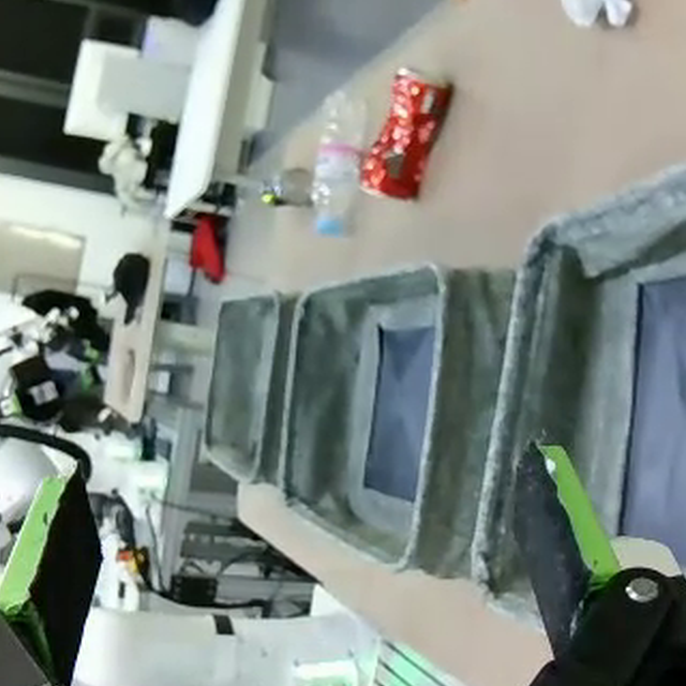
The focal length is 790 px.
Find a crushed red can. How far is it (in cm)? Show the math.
Position in the image: (395, 163)
Edge pixels: (383, 196), (426, 78)
Apparent size = √((426 − 383)² + (196 − 78)²) = 126 px
Physical size ≈ 12.1 cm
Depth = focal length × physical size ÷ apparent size = 790 × 12.1 ÷ 126 = 75.9 cm
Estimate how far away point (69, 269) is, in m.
5.763
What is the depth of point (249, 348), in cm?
111.9
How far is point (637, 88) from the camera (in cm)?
46.7
